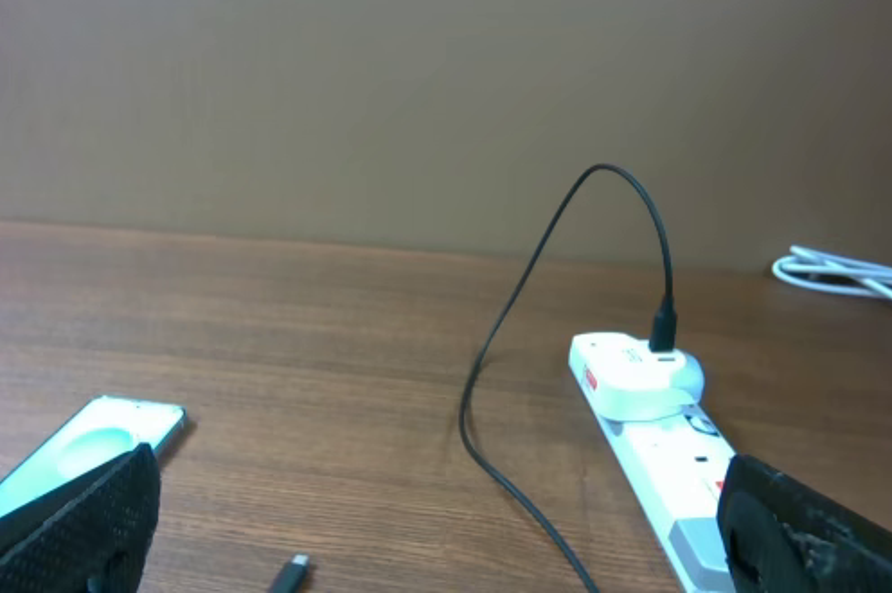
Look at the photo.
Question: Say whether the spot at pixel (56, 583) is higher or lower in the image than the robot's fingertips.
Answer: lower

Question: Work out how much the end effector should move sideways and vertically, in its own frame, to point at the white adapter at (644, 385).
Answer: right by 4.8 in; down by 5.5 in

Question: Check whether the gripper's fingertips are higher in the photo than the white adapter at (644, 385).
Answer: no

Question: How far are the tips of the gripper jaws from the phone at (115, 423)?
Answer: 13.4 in

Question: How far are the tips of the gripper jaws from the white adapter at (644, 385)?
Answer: 11.4 in

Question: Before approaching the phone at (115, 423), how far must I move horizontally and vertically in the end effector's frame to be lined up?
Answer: left by 8.0 in; down by 6.6 in

